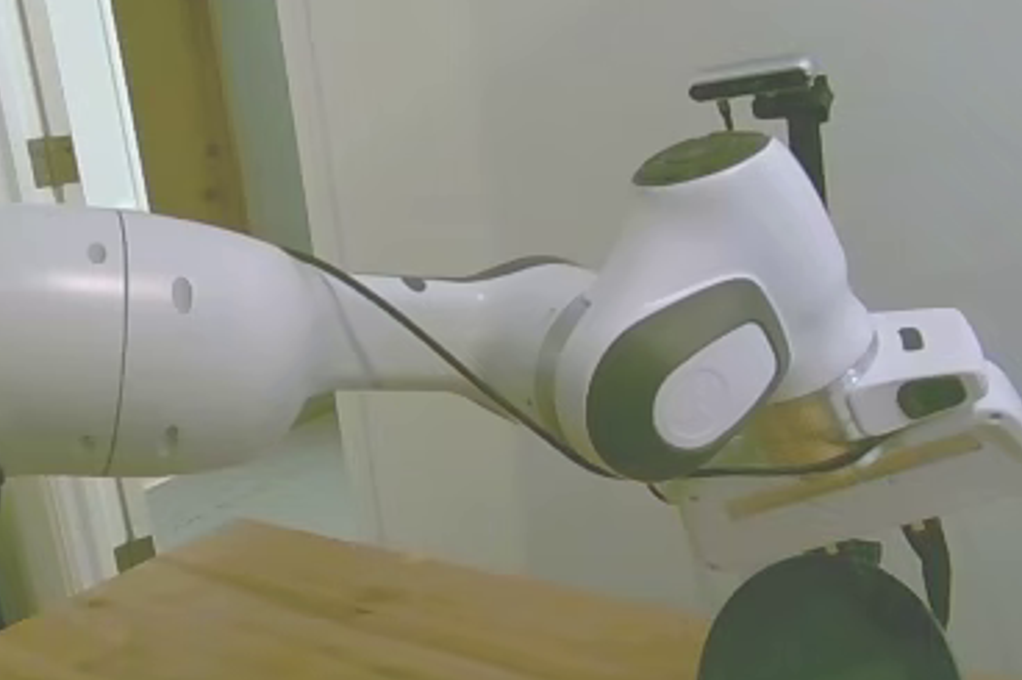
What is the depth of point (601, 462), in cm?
52.2
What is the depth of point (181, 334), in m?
0.410
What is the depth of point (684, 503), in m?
0.642
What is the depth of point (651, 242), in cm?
51.7
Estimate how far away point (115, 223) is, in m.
0.442
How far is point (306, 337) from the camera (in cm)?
46.5
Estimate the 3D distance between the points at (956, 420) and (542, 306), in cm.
22.0
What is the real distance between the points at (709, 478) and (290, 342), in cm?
29.6
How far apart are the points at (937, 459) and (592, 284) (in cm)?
22.1
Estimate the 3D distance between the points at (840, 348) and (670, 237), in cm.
11.1
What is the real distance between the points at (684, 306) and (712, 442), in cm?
6.6
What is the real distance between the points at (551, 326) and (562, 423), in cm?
5.0
